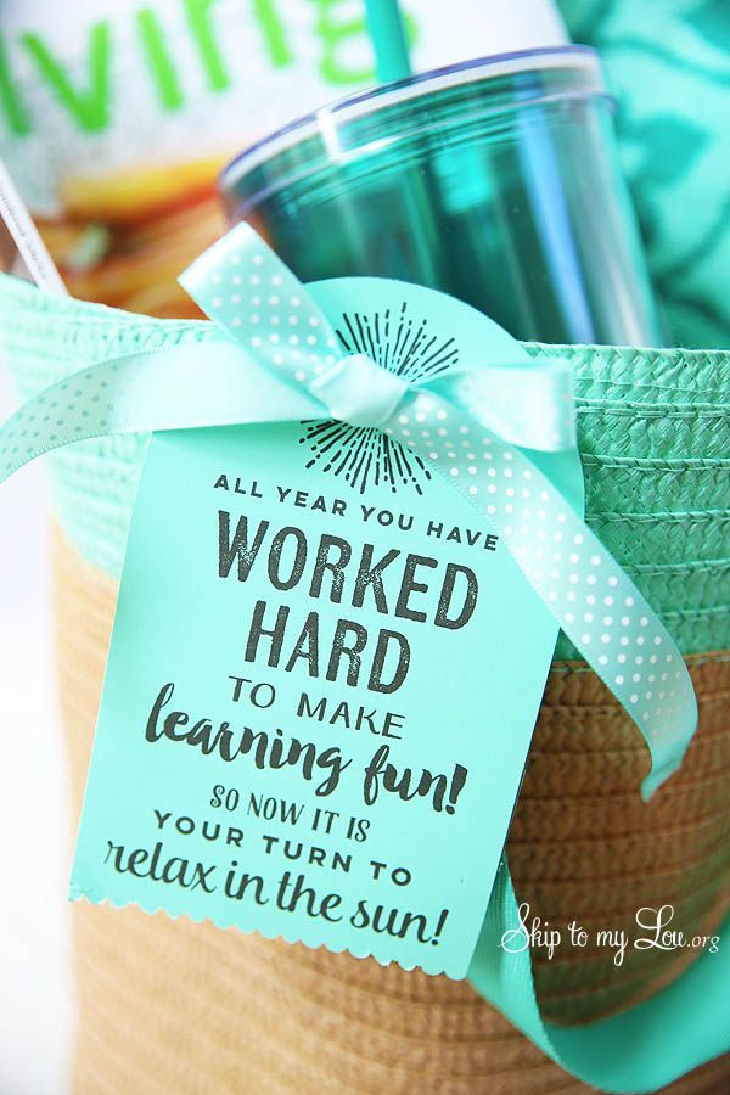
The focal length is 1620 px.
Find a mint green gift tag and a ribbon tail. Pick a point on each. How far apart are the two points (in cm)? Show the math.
Mint green gift tag: at (319, 685), depth ≈ 36.5 cm
Ribbon tail: at (565, 572), depth ≈ 35.2 cm
Difference in the image plane ≈ 6.0 cm
Depth difference = 36.5 - 35.2 = 1.3 cm
Distance = √(difference in the image plane² + depth difference²) = √(6.0² + 1.3²) = 6.1 cm
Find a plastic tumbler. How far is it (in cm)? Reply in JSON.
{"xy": [465, 196], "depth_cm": 41.3}
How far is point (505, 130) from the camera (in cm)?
41.4
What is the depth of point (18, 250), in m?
0.426
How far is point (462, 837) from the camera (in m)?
0.366
